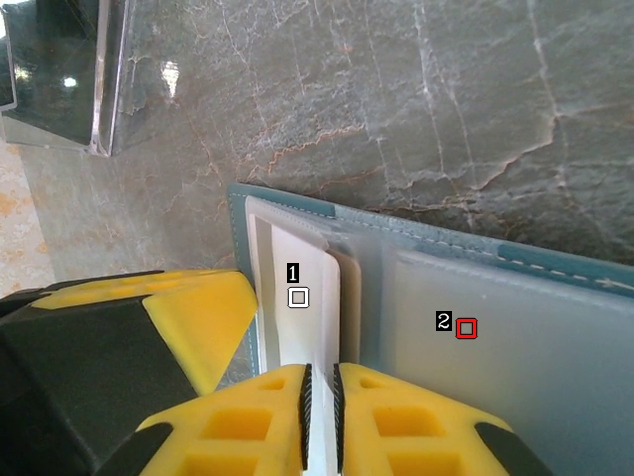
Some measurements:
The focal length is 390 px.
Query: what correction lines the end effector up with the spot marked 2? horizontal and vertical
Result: Right: 27 mm / up: 25 mm
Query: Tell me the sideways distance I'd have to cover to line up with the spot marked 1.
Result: Left: 7 mm
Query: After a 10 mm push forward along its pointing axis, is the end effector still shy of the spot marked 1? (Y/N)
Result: Y
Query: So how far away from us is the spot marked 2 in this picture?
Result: 73 mm
